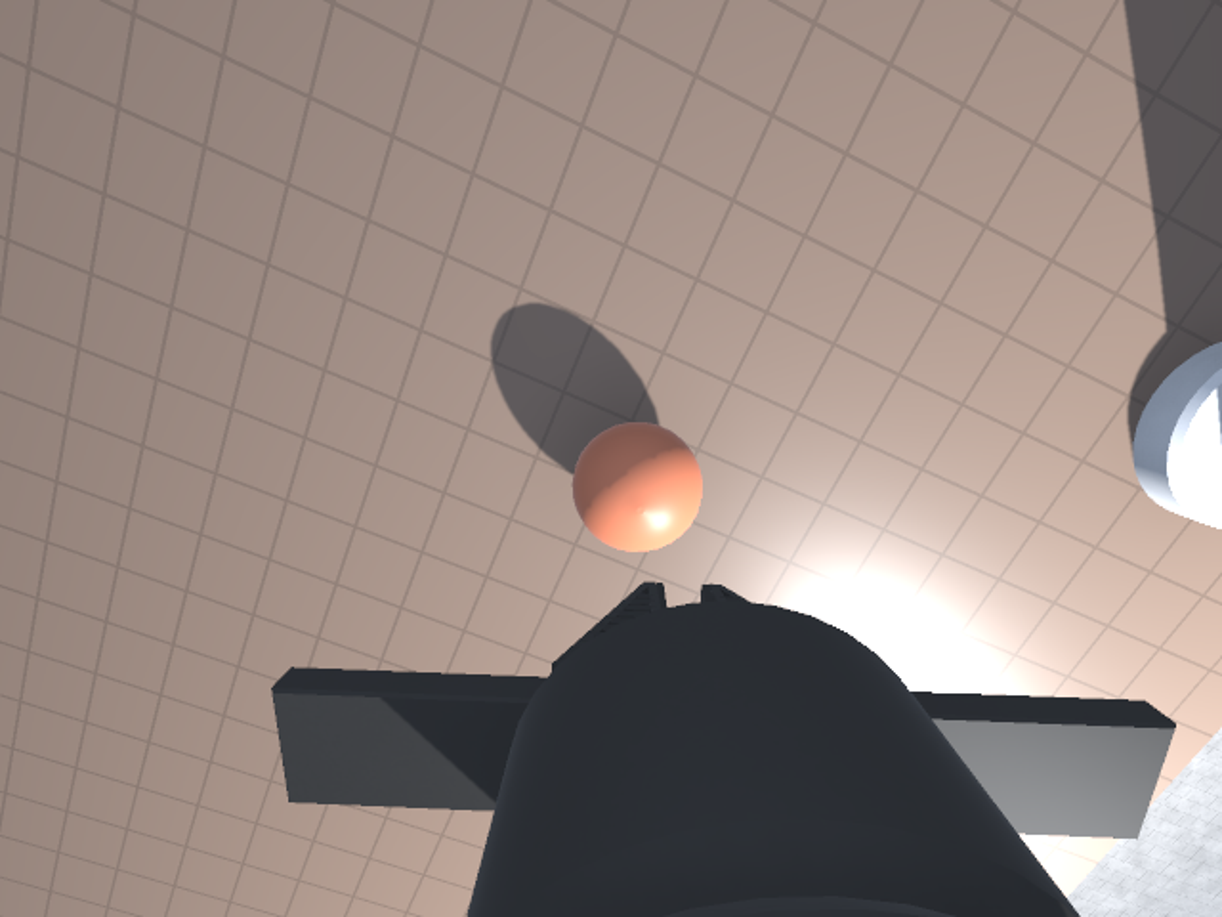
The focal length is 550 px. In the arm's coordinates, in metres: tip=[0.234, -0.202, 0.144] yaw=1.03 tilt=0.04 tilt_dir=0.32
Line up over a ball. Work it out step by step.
Ball: pixel (636, 486)
Spot straight below the gripper: (652, 484)
Error right in the image ≈ -0.006 m
Error up in the image ≈ -0.001 m
Image right, in the arm's axes = (cos(yaw), sin(yaw)) = (cos(1.03), sin(1.03)) = (0.515, 0.857)
Image up, in the arm's axes = (-sin(yaw), cos(yaw)) = (-0.857, 0.515)
Move = error right × image right + error up × image up = -0.006 × (0.515, 0.857) + (-0.001) × (-0.857, 0.515) = (-0.002, -0.006) m
Goal = tip + move = (0.234, -0.202) + (-0.002, -0.006) = (0.232, -0.208) m
Length of the move = √((-0.002)² + (-0.006)²) = 0.006 m
Lined up to begin with (within 0.02 m)? 0.006 < 0.02, so yes
